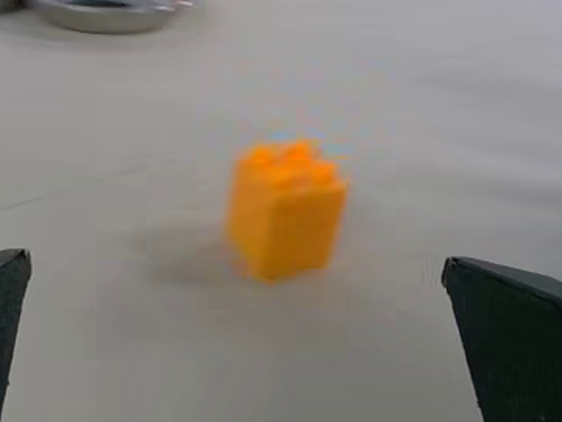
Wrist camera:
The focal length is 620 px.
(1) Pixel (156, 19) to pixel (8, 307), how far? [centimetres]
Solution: 39.9 cm
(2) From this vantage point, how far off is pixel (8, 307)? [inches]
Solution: 3.4 in
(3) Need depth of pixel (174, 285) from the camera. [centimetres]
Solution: 22.5 cm
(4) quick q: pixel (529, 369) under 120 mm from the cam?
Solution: yes
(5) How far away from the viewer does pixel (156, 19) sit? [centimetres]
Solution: 45.1 cm
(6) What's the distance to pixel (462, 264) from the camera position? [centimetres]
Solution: 10.3 cm
